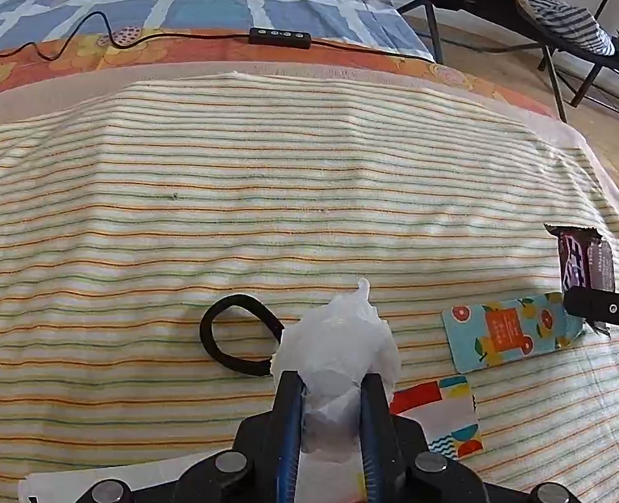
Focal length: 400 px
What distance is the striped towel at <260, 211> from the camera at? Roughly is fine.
23 centimetres.
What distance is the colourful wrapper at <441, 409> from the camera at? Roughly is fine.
16 centimetres.
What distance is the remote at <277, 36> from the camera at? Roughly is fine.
39 centimetres.
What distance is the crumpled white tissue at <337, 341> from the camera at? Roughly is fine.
12 centimetres.
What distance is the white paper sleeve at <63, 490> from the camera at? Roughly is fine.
12 centimetres.
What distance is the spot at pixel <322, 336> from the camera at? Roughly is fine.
12 centimetres.
